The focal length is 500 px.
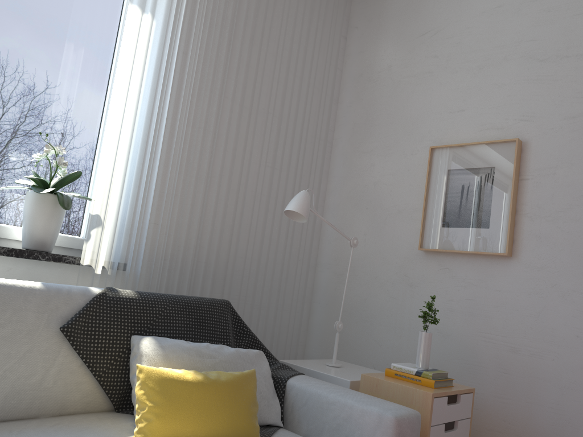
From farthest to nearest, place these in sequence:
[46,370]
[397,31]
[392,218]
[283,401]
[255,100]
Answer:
[397,31] → [392,218] → [255,100] → [283,401] → [46,370]

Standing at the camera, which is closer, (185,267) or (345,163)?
(185,267)

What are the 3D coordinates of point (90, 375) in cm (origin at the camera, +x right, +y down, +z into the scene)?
(-62, 46, 157)

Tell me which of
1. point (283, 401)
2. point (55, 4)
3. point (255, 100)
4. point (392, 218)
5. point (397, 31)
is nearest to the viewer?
point (283, 401)

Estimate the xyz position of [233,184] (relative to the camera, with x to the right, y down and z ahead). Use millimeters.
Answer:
(-277, -204, 2417)

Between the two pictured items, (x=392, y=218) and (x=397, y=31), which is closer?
(x=392, y=218)

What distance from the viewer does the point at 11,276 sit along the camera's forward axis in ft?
5.86

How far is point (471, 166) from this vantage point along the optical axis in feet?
7.75

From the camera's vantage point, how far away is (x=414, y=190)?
2603mm

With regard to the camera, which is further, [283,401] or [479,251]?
[479,251]

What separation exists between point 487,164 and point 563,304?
691 mm

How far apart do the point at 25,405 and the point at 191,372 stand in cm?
47

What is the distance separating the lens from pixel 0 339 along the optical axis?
1.41 m

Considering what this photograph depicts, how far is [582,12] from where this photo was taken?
2186 millimetres

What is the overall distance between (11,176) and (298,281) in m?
1.45

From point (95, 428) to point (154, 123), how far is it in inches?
46.8

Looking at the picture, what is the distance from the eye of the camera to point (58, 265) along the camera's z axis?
1.90 m

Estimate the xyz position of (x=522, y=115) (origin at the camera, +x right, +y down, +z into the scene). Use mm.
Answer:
(1047, -507, 2283)

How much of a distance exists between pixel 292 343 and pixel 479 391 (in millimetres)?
983

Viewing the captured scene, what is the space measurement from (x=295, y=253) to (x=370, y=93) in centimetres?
103

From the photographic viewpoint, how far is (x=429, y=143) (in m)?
2.59

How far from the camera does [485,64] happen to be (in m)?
2.45

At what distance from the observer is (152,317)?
70.0 inches
